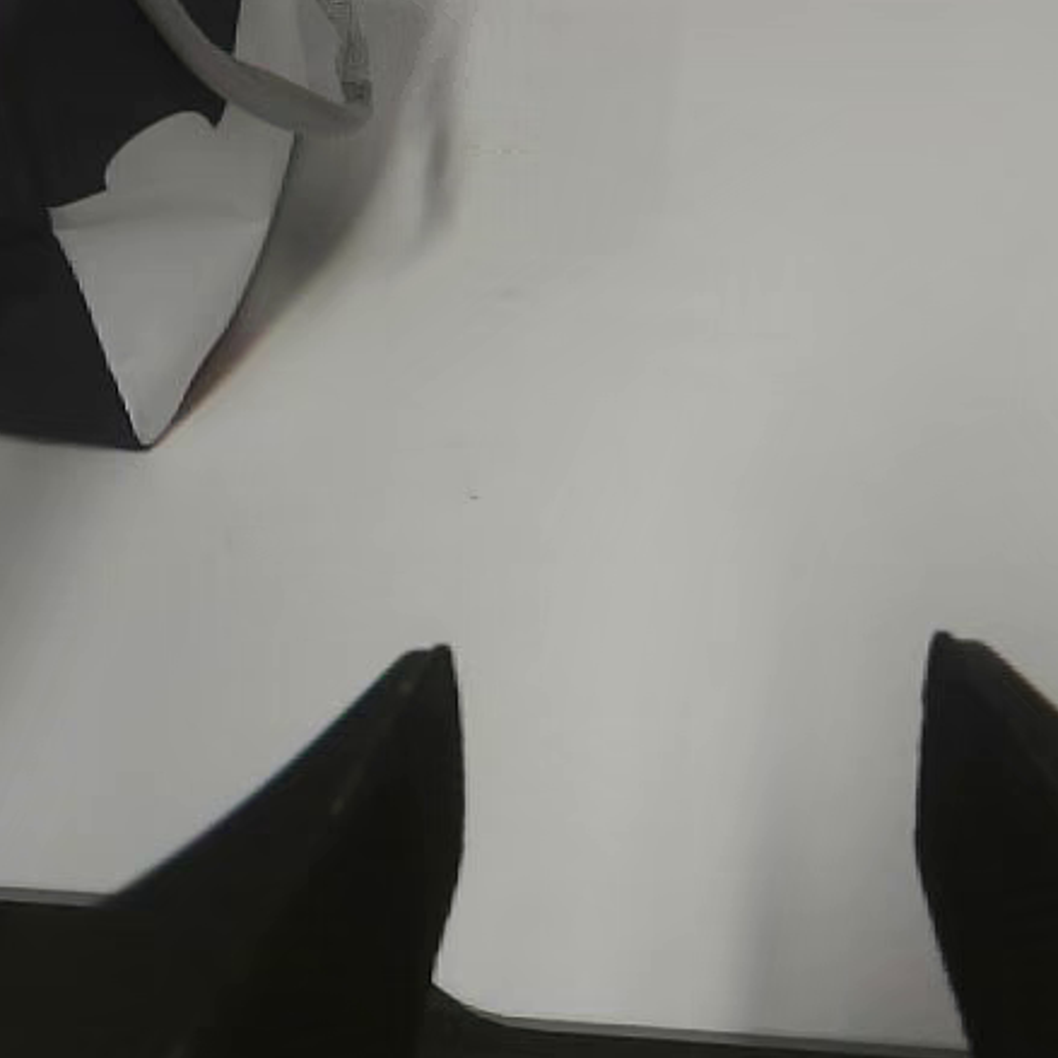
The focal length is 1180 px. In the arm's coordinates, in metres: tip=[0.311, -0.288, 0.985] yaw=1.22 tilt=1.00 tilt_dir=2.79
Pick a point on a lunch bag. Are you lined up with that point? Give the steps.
Lunch bag: at (68, 215)
Going straight down, the gripper lands at: (685, 1041)
Offset right in the picture ≈ -0.187 m
Offset up in the picture ≈ 0.229 m
Picture right, in the arm's axes = (cos(yaw), sin(yaw)) = (cos(1.22), sin(1.22)) = (0.344, 0.939)
Picture up, in the arm's axes = (-sin(yaw), cos(yaw)) = (-0.939, 0.344)
Move = offset right · picture right + offset up · picture up = -0.187 · (0.344, 0.939) + 0.229 · (-0.939, 0.344) = (-0.279, -0.097) m
Target = tip + move = (0.311, -0.288) + (-0.279, -0.097) = (0.032, -0.385) m
Length of the move = √((-0.279)² + (-0.097)²) = 0.295 m
Lined up (within 0.02 m)? 0.295 ≥ 0.02, so no
